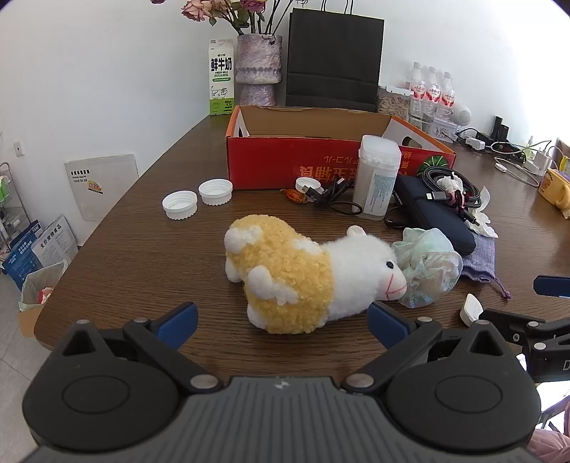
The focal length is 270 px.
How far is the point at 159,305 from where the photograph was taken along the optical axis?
7.67 inches

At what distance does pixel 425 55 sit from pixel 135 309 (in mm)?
997

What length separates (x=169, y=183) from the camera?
0.356 metres

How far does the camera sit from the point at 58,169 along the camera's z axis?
90.6 cm

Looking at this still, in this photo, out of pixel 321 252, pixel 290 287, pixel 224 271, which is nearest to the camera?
pixel 290 287

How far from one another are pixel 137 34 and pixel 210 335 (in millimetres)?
982

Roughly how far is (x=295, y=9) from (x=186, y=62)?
0.391 meters

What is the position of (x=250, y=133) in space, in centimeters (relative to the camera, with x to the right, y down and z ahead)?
(-6.5, -21.2, 50.9)

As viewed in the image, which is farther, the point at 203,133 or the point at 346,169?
the point at 203,133

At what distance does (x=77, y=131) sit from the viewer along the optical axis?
80.3 centimetres

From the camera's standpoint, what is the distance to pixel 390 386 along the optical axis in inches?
2.18

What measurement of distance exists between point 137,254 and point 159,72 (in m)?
0.790

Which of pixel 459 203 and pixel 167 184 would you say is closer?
pixel 459 203

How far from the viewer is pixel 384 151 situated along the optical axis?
0.258 metres

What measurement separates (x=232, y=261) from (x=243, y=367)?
0.263 feet

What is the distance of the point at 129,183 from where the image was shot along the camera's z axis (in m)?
0.964

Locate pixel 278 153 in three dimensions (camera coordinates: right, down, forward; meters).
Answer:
(-0.005, -0.101, 0.308)

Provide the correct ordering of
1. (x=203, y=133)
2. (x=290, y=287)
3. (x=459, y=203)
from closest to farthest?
(x=290, y=287) → (x=459, y=203) → (x=203, y=133)

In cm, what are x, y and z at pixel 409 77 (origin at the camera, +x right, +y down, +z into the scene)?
(40.7, -51.7, 67.2)

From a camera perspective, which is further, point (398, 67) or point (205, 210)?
point (398, 67)

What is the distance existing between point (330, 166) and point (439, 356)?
0.914 ft

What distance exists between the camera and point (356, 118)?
0.505 meters

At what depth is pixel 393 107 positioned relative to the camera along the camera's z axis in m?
0.671
